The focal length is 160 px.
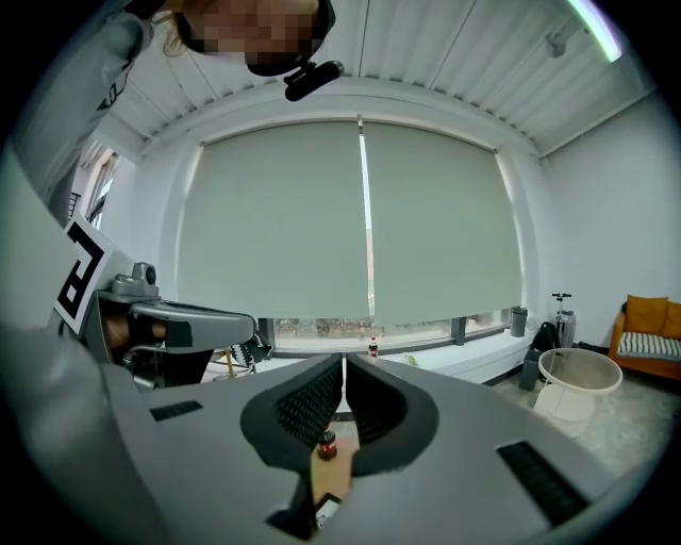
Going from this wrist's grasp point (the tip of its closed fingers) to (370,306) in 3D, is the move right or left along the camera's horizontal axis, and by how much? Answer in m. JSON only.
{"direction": "right", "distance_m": 0.207}

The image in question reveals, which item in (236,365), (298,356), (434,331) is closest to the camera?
(236,365)

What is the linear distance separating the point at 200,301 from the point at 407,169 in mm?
2256

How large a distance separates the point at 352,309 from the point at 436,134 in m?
2.123

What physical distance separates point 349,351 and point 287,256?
929 mm

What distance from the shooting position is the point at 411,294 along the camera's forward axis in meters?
1.221

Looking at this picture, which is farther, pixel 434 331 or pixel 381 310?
pixel 434 331

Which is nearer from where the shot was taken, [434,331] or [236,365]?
[236,365]

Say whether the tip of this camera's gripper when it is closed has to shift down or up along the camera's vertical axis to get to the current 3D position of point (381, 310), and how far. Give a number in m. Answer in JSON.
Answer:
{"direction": "down", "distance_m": 0.231}

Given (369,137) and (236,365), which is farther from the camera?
(369,137)

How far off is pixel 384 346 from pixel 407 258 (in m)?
0.784

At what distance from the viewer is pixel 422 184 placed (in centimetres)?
128.5

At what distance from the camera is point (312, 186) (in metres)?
1.241

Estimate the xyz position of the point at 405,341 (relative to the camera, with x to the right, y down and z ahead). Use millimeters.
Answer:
(570, 629, 1377)

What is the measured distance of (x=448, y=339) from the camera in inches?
53.00

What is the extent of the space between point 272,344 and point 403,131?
8.150 ft

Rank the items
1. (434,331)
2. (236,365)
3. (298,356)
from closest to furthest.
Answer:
(236,365), (298,356), (434,331)

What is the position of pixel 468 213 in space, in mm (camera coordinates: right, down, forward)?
(1219, -592, 1295)

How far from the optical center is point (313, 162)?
1.256 meters

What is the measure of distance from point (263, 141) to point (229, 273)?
4.458ft

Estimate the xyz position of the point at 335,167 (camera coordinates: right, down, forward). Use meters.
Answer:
(-0.079, -0.931, 1.260)

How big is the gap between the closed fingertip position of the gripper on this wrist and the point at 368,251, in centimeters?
115.8

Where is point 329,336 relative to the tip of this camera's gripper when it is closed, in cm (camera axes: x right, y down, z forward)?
(-12.6, 49.7, 123.0)

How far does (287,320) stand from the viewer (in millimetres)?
1326

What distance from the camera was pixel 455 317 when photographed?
4.019 ft

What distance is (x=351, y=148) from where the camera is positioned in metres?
1.280

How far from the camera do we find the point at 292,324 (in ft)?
4.335
